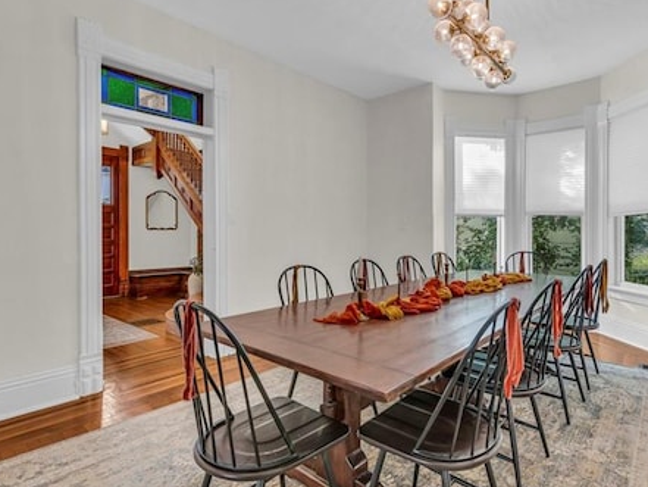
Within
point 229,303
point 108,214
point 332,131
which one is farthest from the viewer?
point 108,214

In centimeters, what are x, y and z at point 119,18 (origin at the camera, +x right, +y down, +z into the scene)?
(-144, -163, 319)

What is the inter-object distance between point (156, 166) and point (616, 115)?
22.5 feet

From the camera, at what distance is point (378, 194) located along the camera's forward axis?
16.8 feet

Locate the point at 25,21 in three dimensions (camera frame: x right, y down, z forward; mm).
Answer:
(-1819, -1383, 2831)

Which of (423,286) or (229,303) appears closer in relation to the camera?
(423,286)

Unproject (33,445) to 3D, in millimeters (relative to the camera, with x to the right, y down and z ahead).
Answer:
(-1529, 1076, 2487)

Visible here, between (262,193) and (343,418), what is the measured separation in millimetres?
2709

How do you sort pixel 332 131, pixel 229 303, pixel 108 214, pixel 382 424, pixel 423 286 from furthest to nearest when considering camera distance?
pixel 108 214 → pixel 332 131 → pixel 229 303 → pixel 423 286 → pixel 382 424

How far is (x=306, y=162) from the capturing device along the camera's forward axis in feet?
14.9

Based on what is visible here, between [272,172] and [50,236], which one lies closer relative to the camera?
[50,236]

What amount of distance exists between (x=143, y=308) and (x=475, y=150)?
531 cm

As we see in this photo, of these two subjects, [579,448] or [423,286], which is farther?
[423,286]

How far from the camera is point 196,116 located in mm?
3779

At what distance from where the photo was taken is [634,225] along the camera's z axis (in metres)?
3.87

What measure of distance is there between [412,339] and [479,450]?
0.46 m

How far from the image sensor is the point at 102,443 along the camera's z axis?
244 centimetres

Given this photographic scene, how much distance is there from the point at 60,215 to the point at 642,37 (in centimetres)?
482

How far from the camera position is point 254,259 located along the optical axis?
410 centimetres

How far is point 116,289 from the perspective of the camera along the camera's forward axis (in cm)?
773

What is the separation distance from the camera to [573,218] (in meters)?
4.48

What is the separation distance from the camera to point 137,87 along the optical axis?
3.41 m

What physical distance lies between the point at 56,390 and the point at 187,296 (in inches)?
186
